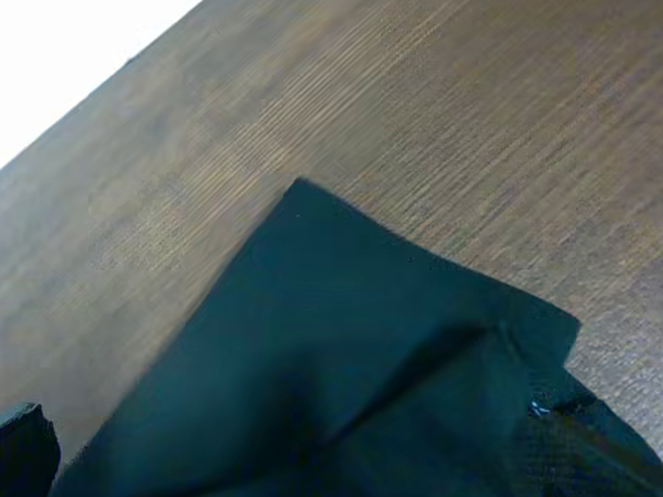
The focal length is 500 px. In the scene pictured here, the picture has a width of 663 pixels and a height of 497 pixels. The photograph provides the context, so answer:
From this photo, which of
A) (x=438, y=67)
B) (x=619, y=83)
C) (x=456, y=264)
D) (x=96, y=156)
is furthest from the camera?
(x=96, y=156)

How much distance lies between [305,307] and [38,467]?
12.4 cm

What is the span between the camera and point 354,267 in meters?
0.204

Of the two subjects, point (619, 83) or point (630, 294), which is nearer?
point (630, 294)

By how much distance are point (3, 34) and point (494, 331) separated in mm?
282

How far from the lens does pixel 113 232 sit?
243mm

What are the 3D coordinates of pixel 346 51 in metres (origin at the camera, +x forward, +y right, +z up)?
(0.263, 0.007, 0.104)

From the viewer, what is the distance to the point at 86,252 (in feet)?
0.793

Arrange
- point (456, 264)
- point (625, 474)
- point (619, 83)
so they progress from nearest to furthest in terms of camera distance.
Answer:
1. point (625, 474)
2. point (456, 264)
3. point (619, 83)

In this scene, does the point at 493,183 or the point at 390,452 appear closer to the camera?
the point at 390,452

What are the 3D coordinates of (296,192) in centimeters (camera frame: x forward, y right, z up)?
(22.8, -1.7, 2.6)

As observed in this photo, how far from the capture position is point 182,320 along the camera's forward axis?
0.212m

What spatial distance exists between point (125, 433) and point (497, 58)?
0.234 metres

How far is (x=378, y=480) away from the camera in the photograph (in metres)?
0.168

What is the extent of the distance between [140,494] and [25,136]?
22.7 centimetres

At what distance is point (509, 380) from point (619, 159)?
0.323 ft

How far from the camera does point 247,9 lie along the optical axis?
29.9 cm

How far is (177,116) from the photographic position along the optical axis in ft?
0.889

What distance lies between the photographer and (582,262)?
18.8 cm

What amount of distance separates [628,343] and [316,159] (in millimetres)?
143

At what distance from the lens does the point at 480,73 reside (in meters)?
0.237

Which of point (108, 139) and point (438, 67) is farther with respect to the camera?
point (108, 139)

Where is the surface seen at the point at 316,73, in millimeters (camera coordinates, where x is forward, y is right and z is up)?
(261, -9, 92)
